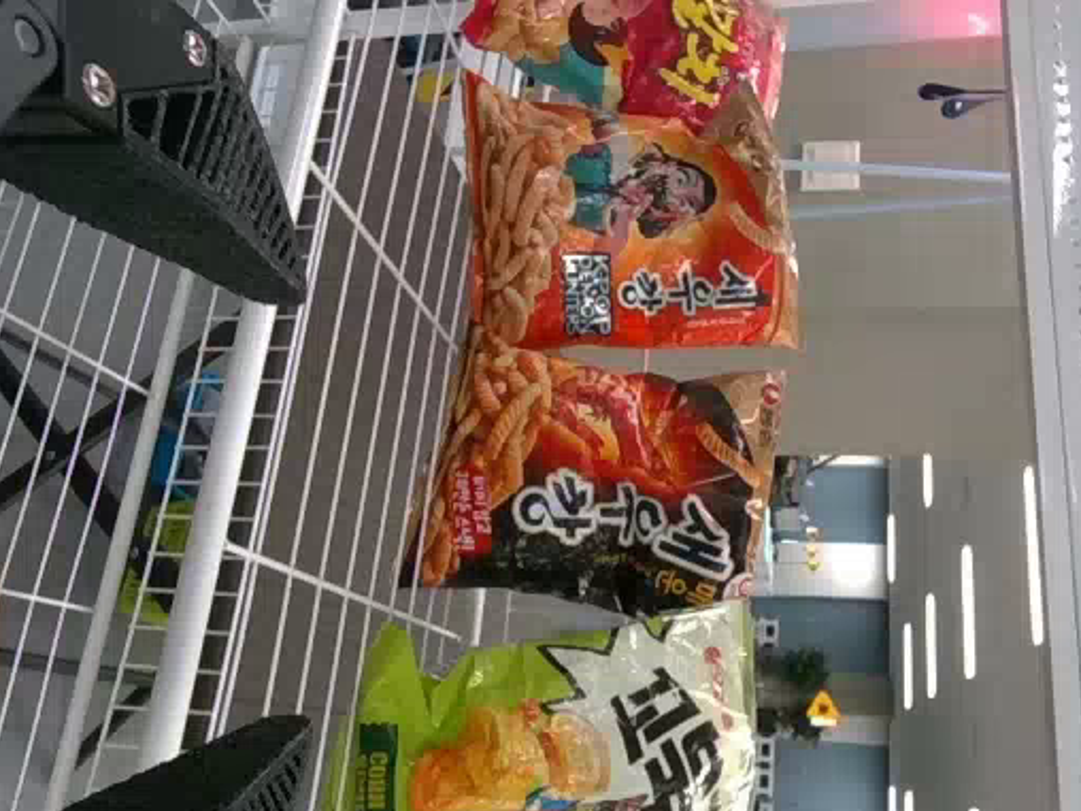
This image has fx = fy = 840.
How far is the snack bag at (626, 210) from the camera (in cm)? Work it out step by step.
Physical size ≈ 19.4 cm
Opposite edges: (475, 210), (786, 210)
Apparent size = 786 - 475 = 311 px
Distance = focal length · physical size / apparent size = 840 · 19.4 / 311 = 52.4 cm
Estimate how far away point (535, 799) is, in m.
0.39
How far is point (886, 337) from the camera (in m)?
1.74
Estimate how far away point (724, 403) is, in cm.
48.8
